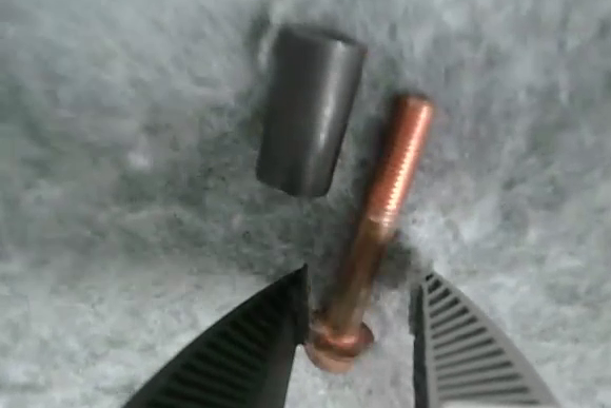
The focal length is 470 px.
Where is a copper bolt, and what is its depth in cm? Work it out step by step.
Pixel: (340, 334)
Edges: (328, 370), (429, 101)
Span in the image = sqrt((429 - 328)^2 + (370 - 101)^2) = 287 px
Actual span ≈ 7.4 cm
Depth = focal length * actual span / span in the image = 470 * 7.4 / 287 = 12.1 cm
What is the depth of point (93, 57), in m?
0.109
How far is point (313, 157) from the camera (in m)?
0.103
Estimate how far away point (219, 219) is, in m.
0.124
